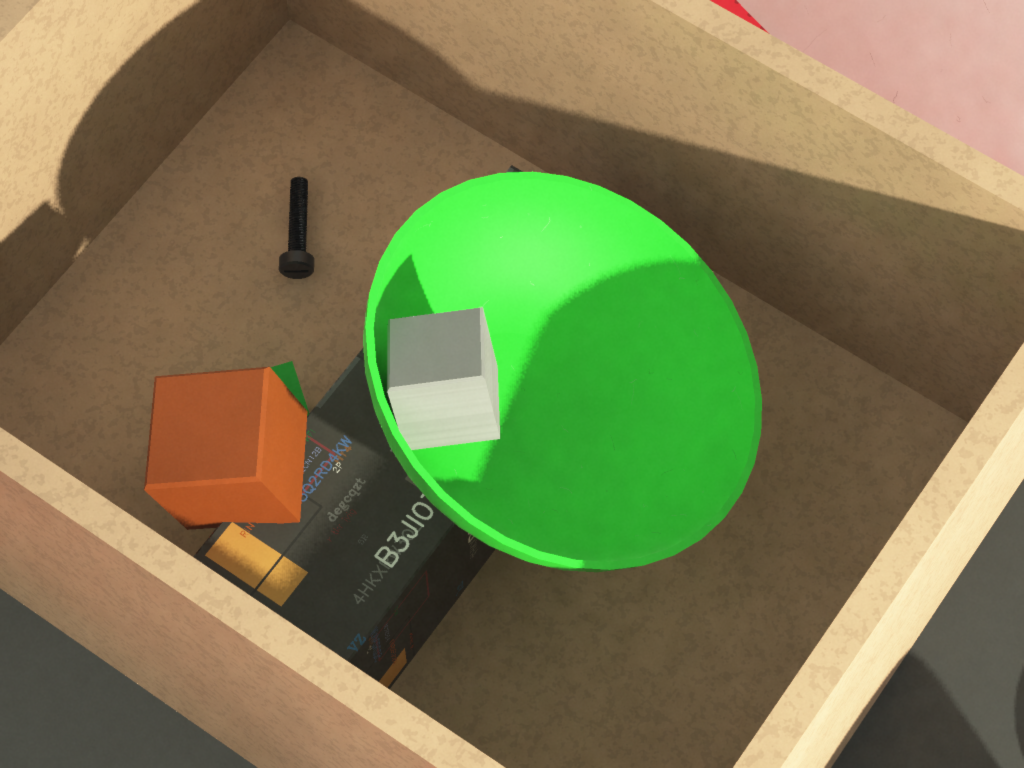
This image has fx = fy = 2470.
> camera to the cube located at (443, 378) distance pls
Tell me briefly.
Roughly 86.5 cm.
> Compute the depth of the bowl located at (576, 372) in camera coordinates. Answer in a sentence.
It's 95.5 cm away.
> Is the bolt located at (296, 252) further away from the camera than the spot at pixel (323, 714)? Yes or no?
yes
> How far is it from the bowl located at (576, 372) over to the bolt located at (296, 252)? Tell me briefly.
Best guess: 16.1 cm.
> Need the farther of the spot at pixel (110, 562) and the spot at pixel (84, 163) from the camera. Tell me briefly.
The spot at pixel (84, 163), by depth.
